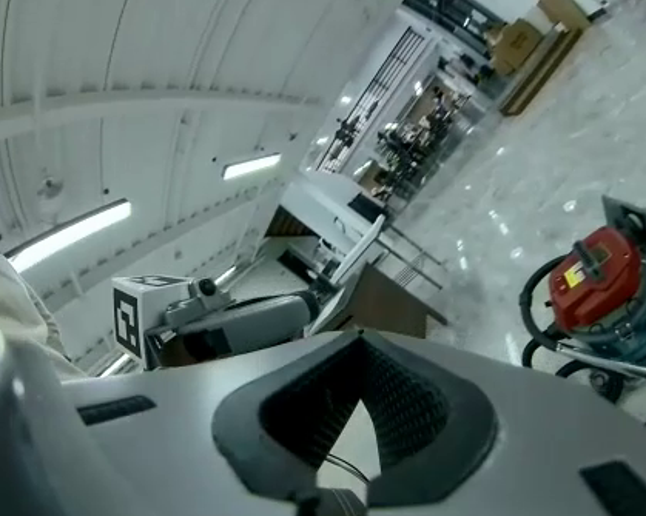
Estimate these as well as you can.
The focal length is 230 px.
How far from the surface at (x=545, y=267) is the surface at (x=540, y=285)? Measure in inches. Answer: The distance is about 16.6 in.
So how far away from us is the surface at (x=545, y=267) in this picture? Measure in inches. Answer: 24.7 in or so.
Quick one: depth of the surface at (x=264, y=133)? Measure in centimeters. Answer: Approximately 315.1 cm.
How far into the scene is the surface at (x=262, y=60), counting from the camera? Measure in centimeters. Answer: Roughly 200.5 cm.
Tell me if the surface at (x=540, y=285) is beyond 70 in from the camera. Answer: No
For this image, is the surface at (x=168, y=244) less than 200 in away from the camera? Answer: Yes
